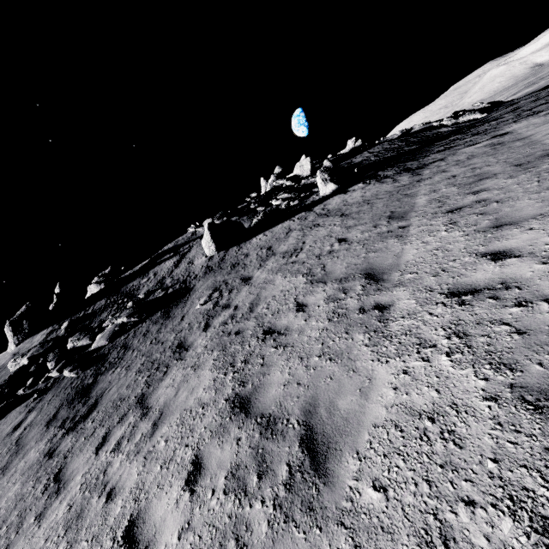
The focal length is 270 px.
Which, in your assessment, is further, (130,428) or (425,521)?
(130,428)

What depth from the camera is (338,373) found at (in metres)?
4.26

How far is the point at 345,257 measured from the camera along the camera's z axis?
846 centimetres

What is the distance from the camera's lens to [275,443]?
3.71 meters

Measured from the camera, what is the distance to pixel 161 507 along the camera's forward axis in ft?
12.5

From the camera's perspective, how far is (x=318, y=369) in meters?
4.59

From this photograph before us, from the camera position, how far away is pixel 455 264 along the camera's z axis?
499 cm

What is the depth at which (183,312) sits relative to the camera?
12203 millimetres

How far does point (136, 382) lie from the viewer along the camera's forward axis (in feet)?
28.1

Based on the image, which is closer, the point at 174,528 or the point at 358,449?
the point at 358,449

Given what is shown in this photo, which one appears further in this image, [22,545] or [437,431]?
[22,545]

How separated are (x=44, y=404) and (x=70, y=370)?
148 cm

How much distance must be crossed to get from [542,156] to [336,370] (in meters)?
8.26

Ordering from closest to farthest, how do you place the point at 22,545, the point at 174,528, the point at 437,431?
1. the point at 437,431
2. the point at 174,528
3. the point at 22,545

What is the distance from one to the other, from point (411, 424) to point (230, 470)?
244 centimetres

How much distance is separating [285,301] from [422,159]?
15663mm

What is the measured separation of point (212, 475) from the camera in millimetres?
3797

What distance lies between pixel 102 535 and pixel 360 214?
11.8m

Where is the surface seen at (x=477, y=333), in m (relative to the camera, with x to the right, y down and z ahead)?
(2.48, 0.72, 3.36)

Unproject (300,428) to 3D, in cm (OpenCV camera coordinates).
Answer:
(35, 208, 372)

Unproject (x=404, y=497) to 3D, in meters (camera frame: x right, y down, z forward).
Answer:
(1.13, 1.93, 2.38)

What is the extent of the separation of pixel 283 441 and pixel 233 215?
2369cm

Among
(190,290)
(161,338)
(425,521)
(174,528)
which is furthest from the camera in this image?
(190,290)
